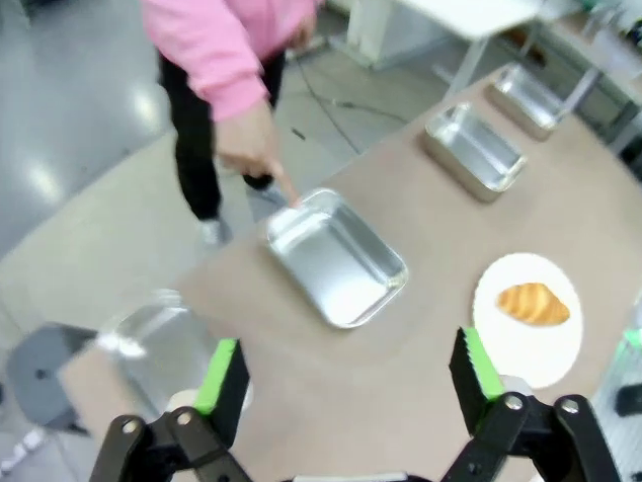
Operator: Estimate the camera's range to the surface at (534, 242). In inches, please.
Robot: 23.2
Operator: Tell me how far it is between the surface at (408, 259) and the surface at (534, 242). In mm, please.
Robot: 255
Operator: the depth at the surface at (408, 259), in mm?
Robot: 551
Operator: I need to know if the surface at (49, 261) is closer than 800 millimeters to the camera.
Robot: no
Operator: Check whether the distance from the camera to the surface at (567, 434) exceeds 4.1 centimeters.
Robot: yes
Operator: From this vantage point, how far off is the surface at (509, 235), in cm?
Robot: 58.9
